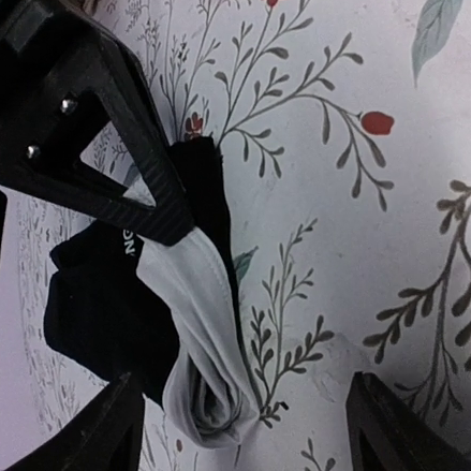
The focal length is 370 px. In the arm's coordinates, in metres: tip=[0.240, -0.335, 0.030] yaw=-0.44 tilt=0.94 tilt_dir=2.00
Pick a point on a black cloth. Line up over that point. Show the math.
Black cloth: at (105, 321)
Where the gripper would land: (304, 370)
Error right in the picture ~ -0.107 m
Error up in the picture ~ 0.003 m
Picture right, in the arm's axes = (cos(yaw), sin(yaw)) = (cos(-0.44), sin(-0.44)) = (0.905, -0.426)
Picture up, in the arm's axes = (-sin(yaw), cos(yaw)) = (0.426, 0.905)
Move = error right * picture right + error up * picture up = -0.107 * (0.905, -0.426) + 0.003 * (0.426, 0.905) = (-0.096, 0.048) m
Target = tip + move = (0.240, -0.335) + (-0.096, 0.048) = (0.144, -0.287) m
Length of the move = sqrt((-0.096)**2 + 0.048**2) = 0.107 m
Lined up already (within 0.02 m)? 0.107 >= 0.02, so no
